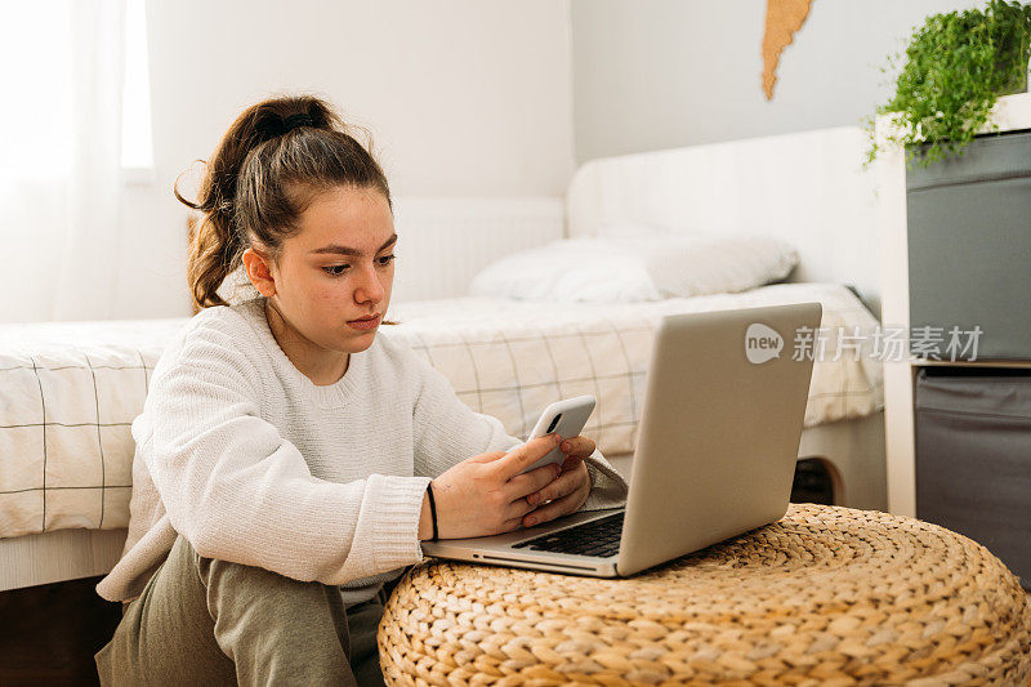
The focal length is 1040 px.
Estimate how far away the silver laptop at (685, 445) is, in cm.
81.9
